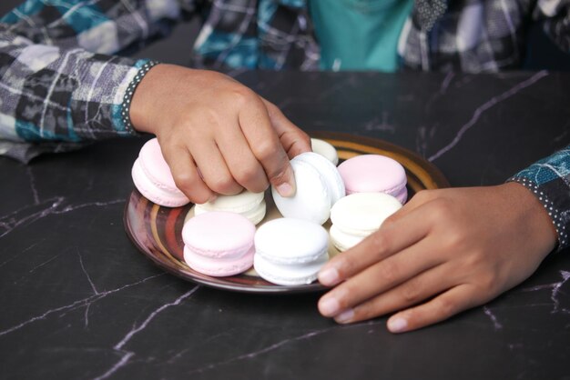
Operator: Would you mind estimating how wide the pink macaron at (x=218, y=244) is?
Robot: My estimate is 1.7 inches.
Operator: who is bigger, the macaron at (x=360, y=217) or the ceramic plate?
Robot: the ceramic plate
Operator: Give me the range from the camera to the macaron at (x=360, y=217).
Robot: 26.3 inches.
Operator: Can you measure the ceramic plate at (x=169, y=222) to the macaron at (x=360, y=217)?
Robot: It's about 5.4 inches.
